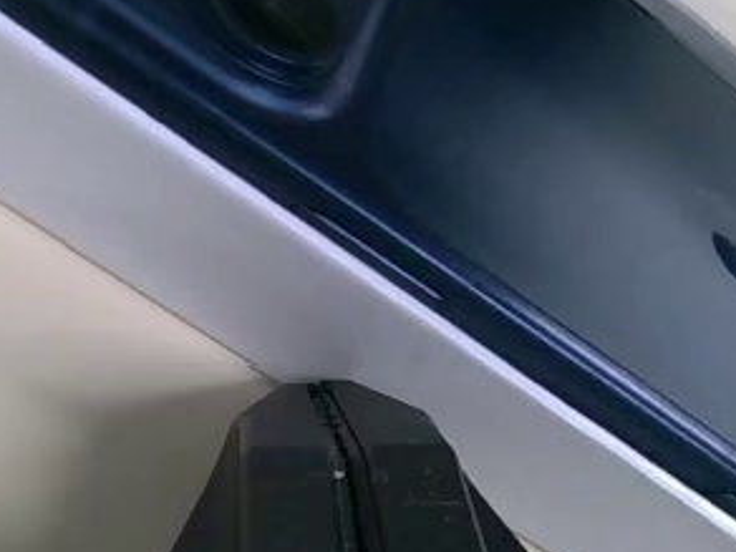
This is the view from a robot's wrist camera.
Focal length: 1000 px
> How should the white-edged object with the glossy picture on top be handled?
Grip it gently by its edges so the glossy surface doesn't get scratched or the sides crushed.
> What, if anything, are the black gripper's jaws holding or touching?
The jaws look closed with nothing gripped between them, and their tips are at or very near the side of the white-edged object.
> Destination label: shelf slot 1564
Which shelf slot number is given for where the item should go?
Slot 1564
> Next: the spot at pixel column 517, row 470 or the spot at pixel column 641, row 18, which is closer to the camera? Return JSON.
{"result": "spot at pixel column 517, row 470"}
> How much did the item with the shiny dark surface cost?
Can't tell from the photo.
